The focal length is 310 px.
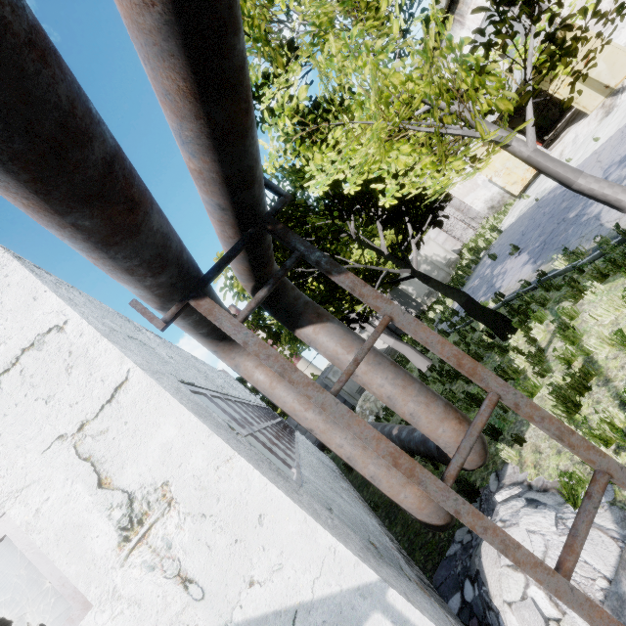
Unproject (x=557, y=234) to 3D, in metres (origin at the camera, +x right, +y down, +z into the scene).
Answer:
(8.33, -2.69, 10.69)

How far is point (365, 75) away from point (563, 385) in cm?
553

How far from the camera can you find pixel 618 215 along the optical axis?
7.77 meters

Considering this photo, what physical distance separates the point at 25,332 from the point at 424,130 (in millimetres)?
5778

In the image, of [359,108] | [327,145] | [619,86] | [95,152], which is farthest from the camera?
[619,86]

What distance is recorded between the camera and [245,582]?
316cm

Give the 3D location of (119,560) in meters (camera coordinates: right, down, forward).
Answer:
(-1.95, 2.50, 3.16)

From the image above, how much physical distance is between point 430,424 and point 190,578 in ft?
10.6

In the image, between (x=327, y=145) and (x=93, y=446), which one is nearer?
(x=93, y=446)

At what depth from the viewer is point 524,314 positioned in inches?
324

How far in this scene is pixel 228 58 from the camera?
1635mm

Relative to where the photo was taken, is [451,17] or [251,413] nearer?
[451,17]

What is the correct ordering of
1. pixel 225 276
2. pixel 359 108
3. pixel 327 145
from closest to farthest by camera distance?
pixel 359 108 < pixel 327 145 < pixel 225 276

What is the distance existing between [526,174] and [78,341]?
25.0 metres

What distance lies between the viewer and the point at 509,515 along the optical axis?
4.02 m

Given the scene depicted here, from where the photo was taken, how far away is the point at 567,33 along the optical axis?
49.9 ft

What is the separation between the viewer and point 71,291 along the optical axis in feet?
16.5

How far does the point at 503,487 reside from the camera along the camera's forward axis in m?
5.06

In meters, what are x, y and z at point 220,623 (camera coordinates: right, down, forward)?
(-0.90, 3.02, 3.05)

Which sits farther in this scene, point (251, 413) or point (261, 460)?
point (251, 413)

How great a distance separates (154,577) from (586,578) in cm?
431

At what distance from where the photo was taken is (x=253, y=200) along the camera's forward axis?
8.87 feet

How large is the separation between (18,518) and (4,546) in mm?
6818
